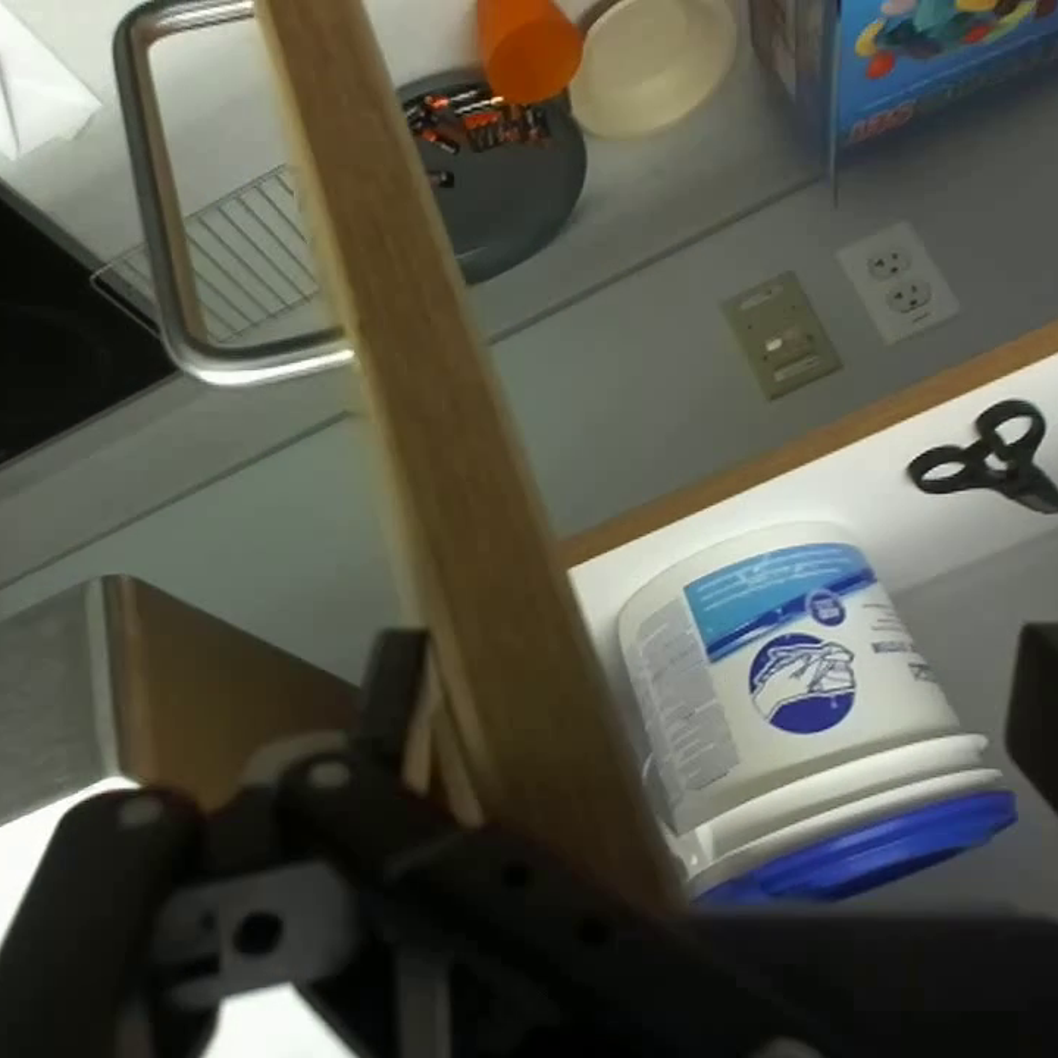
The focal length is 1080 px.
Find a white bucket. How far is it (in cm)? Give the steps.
Position in the image: (825, 783)
Edges: (727, 541), (867, 886)
Span in pixels = √((867 - 727)² + (886 - 541)²) = 372 px
Real span ≈ 19.5 cm
Depth = focal length × real span / span in pixels = 1080 × 19.5 / 372 = 56.6 cm
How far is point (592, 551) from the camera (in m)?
0.593
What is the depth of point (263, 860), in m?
0.112
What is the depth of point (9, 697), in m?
0.368
